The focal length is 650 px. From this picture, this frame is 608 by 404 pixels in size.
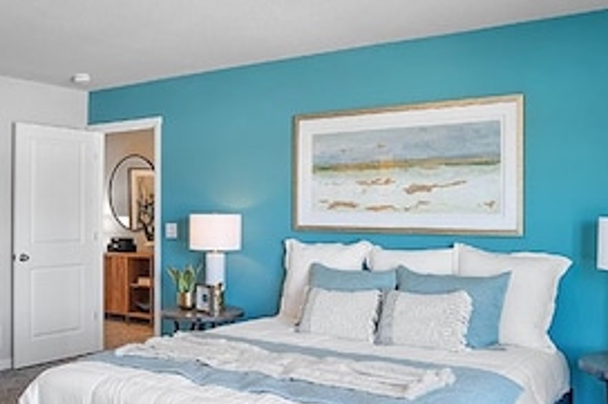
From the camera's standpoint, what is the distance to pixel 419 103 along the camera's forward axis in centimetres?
426

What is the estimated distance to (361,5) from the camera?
140 inches

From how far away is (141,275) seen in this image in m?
7.66

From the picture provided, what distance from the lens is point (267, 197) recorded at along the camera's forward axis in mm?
4906

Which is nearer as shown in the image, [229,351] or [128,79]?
[229,351]

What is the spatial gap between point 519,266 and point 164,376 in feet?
6.66

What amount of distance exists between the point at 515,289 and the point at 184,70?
3017mm

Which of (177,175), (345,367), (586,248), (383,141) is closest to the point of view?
(345,367)

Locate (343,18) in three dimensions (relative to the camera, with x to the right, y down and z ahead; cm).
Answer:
(21, -106, 382)

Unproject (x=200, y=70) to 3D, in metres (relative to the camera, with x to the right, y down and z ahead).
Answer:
(-0.84, -1.04, 5.15)

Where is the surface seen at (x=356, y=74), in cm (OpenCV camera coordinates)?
(34, -87, 451)

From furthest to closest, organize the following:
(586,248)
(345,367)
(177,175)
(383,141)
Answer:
(177,175) > (383,141) > (586,248) > (345,367)

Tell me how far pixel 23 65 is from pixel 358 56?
2.54 metres

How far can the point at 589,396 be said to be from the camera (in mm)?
3688

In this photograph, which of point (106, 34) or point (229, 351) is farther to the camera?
point (106, 34)

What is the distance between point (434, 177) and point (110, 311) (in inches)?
199

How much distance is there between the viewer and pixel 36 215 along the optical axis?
5401 mm

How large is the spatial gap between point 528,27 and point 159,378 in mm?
2860

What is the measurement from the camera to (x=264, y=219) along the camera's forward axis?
16.1 feet

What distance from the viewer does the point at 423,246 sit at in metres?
4.21

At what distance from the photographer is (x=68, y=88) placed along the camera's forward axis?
576 cm

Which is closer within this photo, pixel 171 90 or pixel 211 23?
pixel 211 23

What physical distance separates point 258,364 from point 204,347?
0.44 meters
